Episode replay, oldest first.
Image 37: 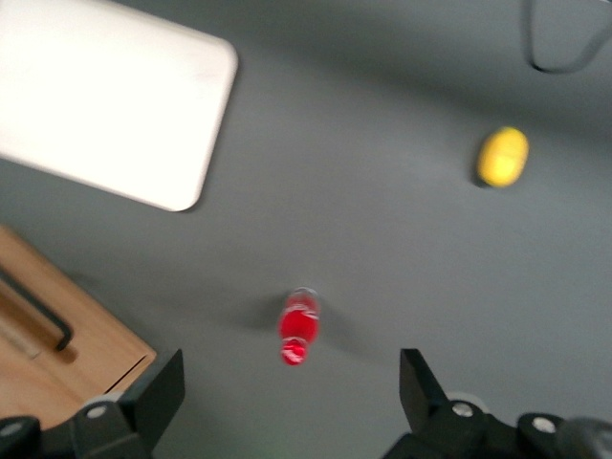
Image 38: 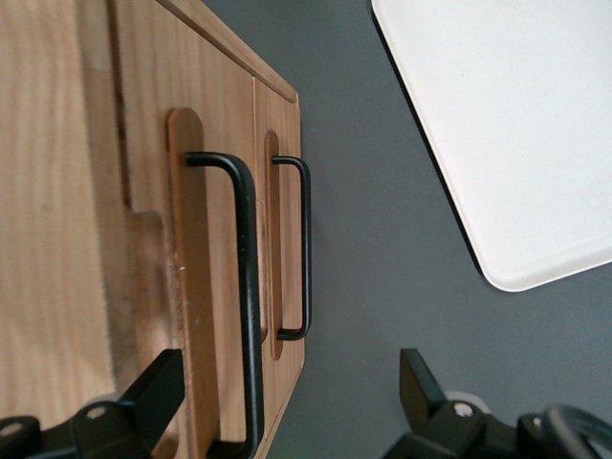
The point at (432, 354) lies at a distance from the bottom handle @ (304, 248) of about twenty-four centimetres.
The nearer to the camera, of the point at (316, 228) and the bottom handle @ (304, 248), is the bottom handle @ (304, 248).
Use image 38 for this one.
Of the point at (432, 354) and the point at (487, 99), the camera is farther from the point at (432, 354).
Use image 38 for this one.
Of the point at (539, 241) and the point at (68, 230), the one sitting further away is the point at (539, 241).
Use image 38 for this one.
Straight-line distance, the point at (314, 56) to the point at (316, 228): twenty centimetres.
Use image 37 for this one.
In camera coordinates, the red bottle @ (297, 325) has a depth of forty-eight centimetres.
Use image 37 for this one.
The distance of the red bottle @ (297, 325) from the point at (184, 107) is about thirty-seven centimetres.
